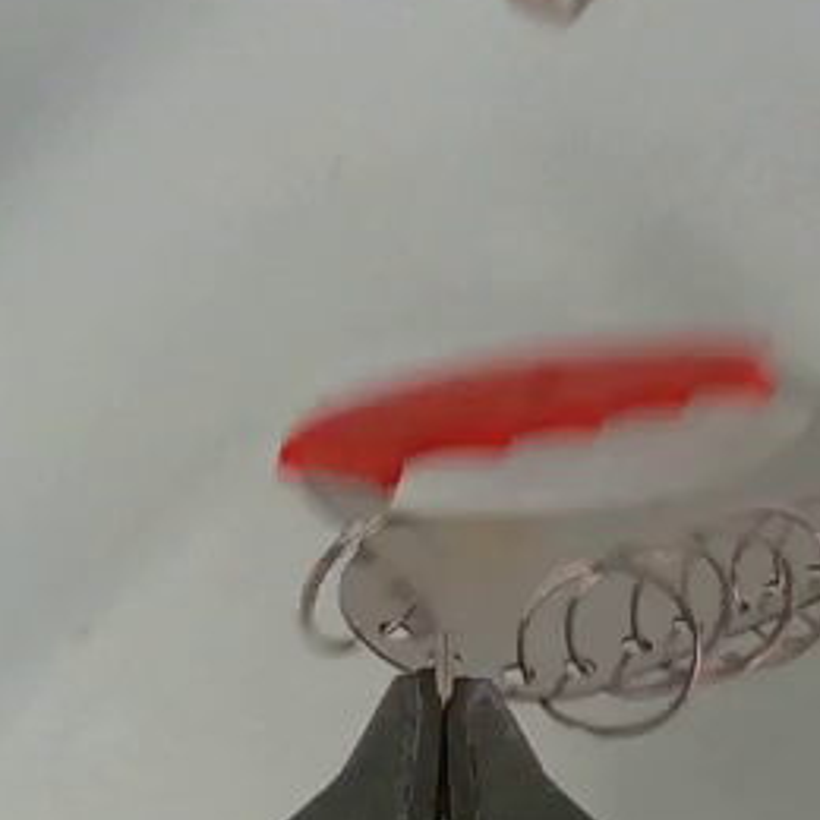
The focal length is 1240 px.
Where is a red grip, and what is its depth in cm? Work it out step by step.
Position in the image: (499, 402)
Edge pixels: (281, 464), (765, 347)
Span in pixels = sqrt((765 - 281)**2 + (464 - 347)**2) = 498 px
Physical span ~ 11.1 cm
Distance = focal length * physical span / span in pixels = 1240 * 11.1 / 498 = 27.6 cm
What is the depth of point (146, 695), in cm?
28.5
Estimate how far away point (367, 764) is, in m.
0.113
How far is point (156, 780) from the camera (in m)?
0.283
